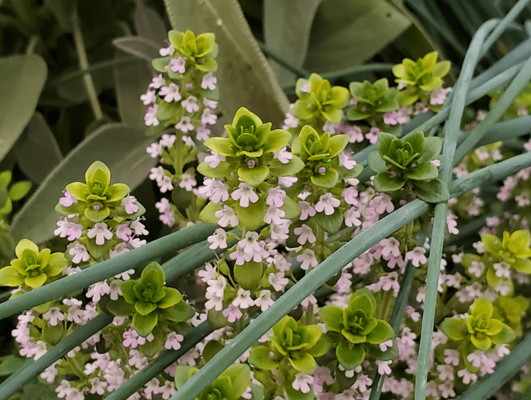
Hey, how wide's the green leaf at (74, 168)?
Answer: 1.5 centimeters.
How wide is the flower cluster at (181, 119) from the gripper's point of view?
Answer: 1.2 centimeters.
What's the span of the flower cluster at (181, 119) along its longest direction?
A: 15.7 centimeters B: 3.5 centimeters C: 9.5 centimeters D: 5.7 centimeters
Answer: B
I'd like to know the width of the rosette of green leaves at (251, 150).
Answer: 1.3 centimeters.
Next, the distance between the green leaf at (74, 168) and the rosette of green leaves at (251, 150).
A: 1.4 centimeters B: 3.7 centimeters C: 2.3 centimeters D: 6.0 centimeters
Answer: D
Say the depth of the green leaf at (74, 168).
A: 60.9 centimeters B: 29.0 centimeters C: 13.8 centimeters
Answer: C
